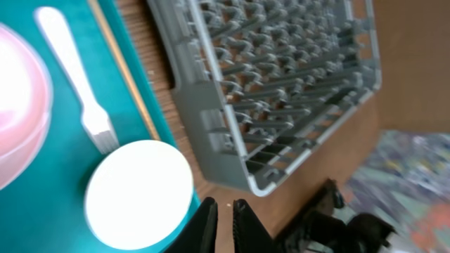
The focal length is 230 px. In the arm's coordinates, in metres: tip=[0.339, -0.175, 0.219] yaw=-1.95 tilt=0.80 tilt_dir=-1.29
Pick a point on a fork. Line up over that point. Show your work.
Fork: pixel (53, 25)
Where the gripper would land: (114, 158)
Gap right in the image ≈ -0.052 m
Gap up in the image ≈ 0.135 m
Image right, in the arm's axes = (cos(yaw), sin(yaw)) = (cos(-1.95), sin(-1.95)) = (-0.370, -0.929)
Image up, in the arm's axes = (-sin(yaw), cos(yaw)) = (0.929, -0.370)
Move = gap right × image right + gap up × image up = -0.052 × (-0.370, -0.929) + 0.135 × (0.929, -0.370) = (0.145, -0.002) m
Target = tip + move = (0.339, -0.175) + (0.145, -0.002) = (0.484, -0.177) m
Length of the move = √(0.145² + (-0.002)²) = 0.145 m
Lined up before moving (within 0.02 m)? 0.145 ≥ 0.02, so no
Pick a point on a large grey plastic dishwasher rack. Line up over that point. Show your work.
Large grey plastic dishwasher rack: pixel (256, 76)
Where the gripper would land: (114, 158)
Gap right in the image ≈ 0.222 m
Gap up in the image ≈ 0.119 m
Image right, in the arm's axes = (cos(yaw), sin(yaw)) = (cos(-1.95), sin(-1.95)) = (-0.370, -0.929)
Image up, in the arm's axes = (-sin(yaw), cos(yaw)) = (0.929, -0.370)
Move = gap right × image right + gap up × image up = 0.222 × (-0.370, -0.929) + 0.119 × (0.929, -0.370) = (0.028, -0.250) m
Target = tip + move = (0.339, -0.175) + (0.028, -0.250) = (0.367, -0.425) m
Length of the move = √(0.028² + (-0.250)²) = 0.252 m
Lined up before moving (within 0.02 m)? 0.252 ≥ 0.02, so no
